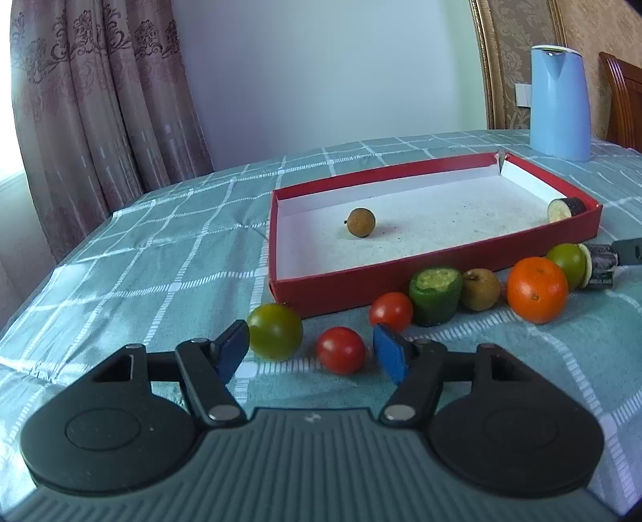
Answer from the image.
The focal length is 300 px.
What is the depth value of the red cherry tomato seen at (341, 350) (mm)?

147 millimetres.

Camera distance of the green tomato seen at (275, 331) (mm)?

160 millimetres.

How far into the scene is pixel (61, 175), counting from the camera (mm)?

650 millimetres.

What depth does the camera see pixel (407, 135) at (mm)?

1096 millimetres.

Give me the depth of pixel (294, 213). Measure in mm.

352 millimetres.

whats closer to the camera pixel (530, 66) or pixel (429, 260)

Pixel (429, 260).

Are the camera and pixel (349, 163) separated by more than 1000 millimetres? (Y/N)

N.

Distance from camera to pixel (547, 350): does it exceed 50 millimetres? (Y/N)

Y.

